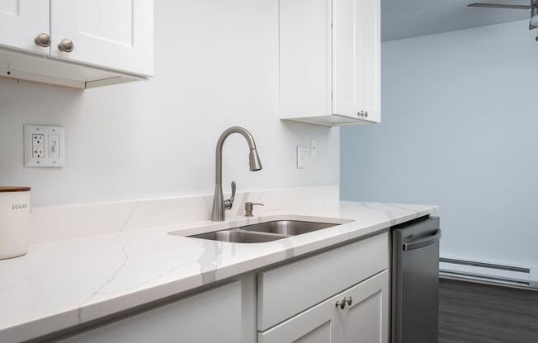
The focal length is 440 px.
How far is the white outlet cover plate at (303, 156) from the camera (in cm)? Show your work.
Edge pixels: (302, 146), (303, 169)
Physical size ~ 12.8 cm
Apparent size = sqrt((303 - 302)**2 + (169 - 146)**2) = 23 px
Depth = focal length * physical size / apparent size = 440 * 12.8 / 23 = 244.9 cm
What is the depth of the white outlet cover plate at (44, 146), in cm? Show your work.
Edge pixels: (44, 125), (44, 167)
Physical size ~ 11.9 cm
Apparent size = 167 - 125 = 42 px
Depth = focal length * physical size / apparent size = 440 * 11.9 / 42 = 124.7 cm
